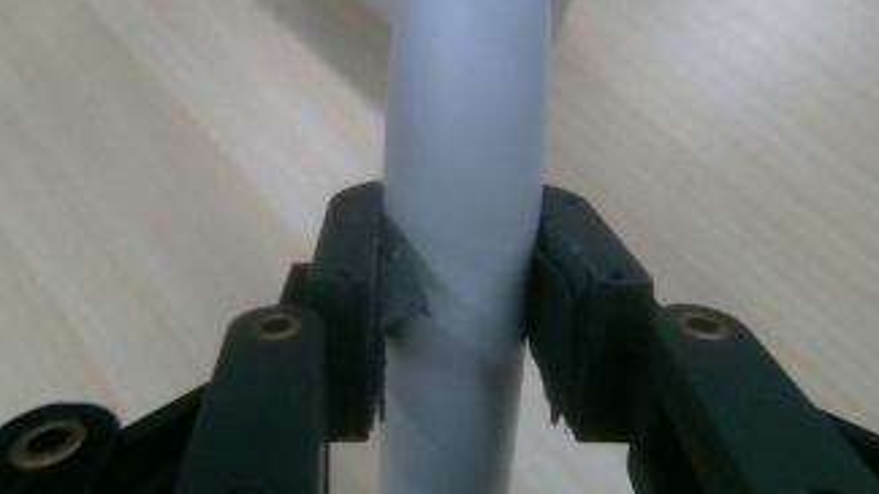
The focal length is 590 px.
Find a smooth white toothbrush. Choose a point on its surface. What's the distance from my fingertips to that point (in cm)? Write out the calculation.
Where the fingertips would meet: pixel (444, 224), depth ≈ 11.2 cm
Smooth white toothbrush: pixel (465, 137), depth ≈ 8.0 cm
Forward = object depth - fingertip depth = 8.0 - 11.2 = -3.2 cm
Right of the fingertips ≈ 0.0 cm
Down from the fingertips ≈ -1.4 cm
Distance = √(forward² + right² + down²) = √((-3.2)² + 0.0² + (-1.4)²) = 3.5 cm
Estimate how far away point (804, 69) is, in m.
0.26
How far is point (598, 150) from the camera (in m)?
0.24
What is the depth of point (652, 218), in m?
0.23
